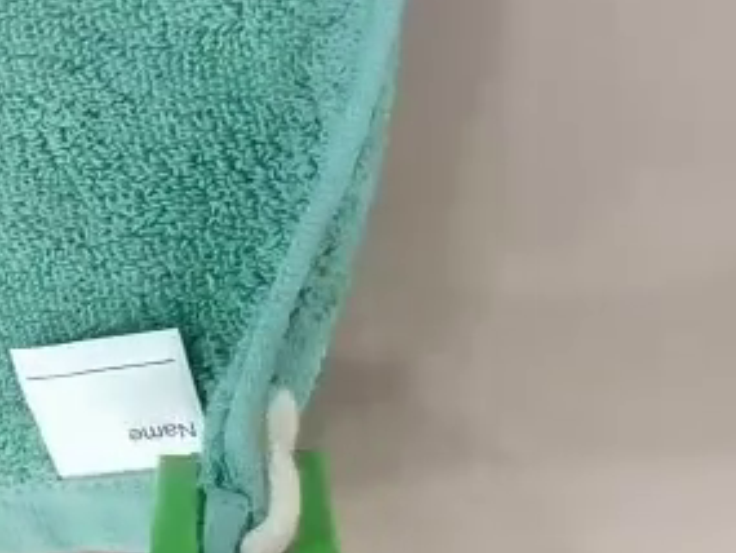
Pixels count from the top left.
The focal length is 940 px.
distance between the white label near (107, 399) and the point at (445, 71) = 77 mm
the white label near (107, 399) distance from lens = 151 mm
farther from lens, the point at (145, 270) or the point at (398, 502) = The point at (398, 502)
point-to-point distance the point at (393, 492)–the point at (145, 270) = 66 mm
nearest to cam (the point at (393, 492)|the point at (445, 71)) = The point at (445, 71)
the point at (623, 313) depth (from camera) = 166 mm
